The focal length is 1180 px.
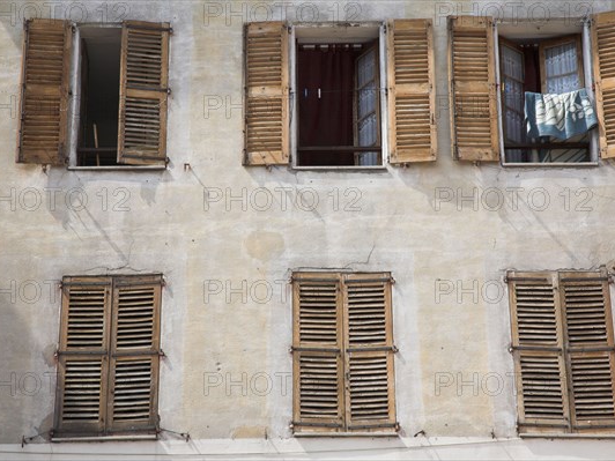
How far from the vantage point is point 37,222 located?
13.5m

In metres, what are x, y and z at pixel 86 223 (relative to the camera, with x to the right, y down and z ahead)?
(-2.53, -0.08, 13.54)

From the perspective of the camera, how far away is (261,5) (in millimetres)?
14341

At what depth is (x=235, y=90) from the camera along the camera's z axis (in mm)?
13999

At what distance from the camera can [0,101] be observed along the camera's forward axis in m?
14.0

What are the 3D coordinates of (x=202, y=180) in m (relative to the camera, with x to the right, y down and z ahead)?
(-1.21, -0.57, 13.66)

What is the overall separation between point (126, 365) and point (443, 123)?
4.59 metres

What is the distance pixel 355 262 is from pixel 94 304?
2973mm

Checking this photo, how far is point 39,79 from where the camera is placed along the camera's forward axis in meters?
14.0

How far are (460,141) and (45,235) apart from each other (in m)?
4.89

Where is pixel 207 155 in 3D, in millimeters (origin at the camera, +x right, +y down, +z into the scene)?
(-1163, -874, 13767)

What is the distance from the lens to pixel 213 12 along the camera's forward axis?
1428 centimetres

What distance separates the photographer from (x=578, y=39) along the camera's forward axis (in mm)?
14365

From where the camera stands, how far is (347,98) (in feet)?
48.9

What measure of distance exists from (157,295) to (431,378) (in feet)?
10.5

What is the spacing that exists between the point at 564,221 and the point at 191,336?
4435 millimetres

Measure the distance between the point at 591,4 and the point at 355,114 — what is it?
3150 millimetres

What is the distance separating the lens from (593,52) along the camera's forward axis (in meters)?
14.0
